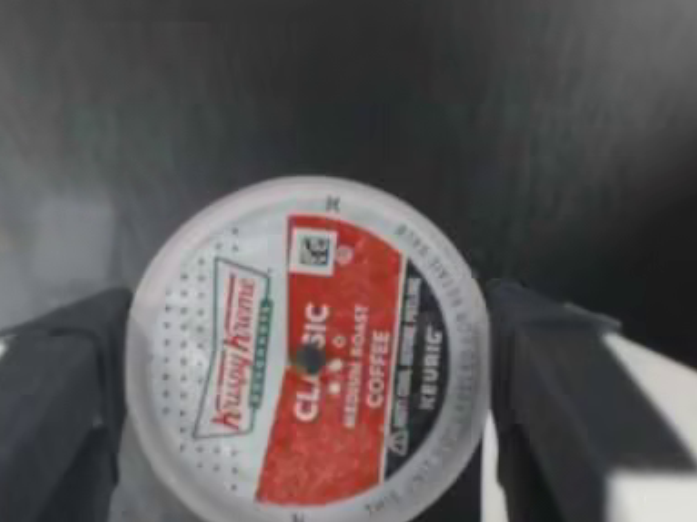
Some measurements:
**The surface at (242, 151) is how far from the surface at (75, 250), in mm? Just the number.**
47

**The surface at (270, 197): more than 200 mm from the lens or not? Answer yes or no.**
No.

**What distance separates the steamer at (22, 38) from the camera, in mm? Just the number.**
Not in view.

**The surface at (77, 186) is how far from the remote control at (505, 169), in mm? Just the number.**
Can't see any remote control.

